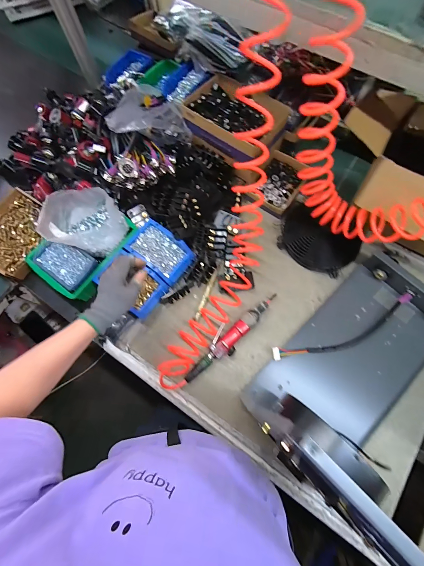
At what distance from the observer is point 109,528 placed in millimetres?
203

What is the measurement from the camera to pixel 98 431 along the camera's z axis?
1.155 m

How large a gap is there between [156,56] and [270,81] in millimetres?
707

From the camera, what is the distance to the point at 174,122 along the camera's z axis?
722mm

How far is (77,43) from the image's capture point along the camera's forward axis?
772 mm

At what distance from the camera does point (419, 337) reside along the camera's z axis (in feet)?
2.053

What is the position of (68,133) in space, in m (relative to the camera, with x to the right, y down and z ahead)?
(-0.383, -0.399, 0.689)

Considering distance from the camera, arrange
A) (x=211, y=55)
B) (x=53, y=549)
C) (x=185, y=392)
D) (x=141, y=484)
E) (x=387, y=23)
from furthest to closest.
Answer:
1. (x=211, y=55)
2. (x=185, y=392)
3. (x=387, y=23)
4. (x=141, y=484)
5. (x=53, y=549)

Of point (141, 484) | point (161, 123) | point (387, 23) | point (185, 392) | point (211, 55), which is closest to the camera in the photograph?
point (141, 484)

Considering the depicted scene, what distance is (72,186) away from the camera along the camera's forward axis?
0.701 m

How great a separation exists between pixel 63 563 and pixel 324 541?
0.968m

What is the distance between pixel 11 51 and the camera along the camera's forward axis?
1.060 metres

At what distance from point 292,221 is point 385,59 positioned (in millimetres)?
357

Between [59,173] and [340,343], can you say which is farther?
[59,173]

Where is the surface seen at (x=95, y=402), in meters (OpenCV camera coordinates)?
(-0.534, 0.548, 1.184)

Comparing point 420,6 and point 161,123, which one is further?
point 161,123

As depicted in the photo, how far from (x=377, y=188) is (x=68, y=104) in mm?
876

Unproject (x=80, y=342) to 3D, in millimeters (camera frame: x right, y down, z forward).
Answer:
(-211, 96, 414)

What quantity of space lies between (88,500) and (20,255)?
672 mm

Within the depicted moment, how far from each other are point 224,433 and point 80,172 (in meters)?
0.735

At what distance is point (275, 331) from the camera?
0.653 metres

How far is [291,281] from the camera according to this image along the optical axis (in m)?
0.674
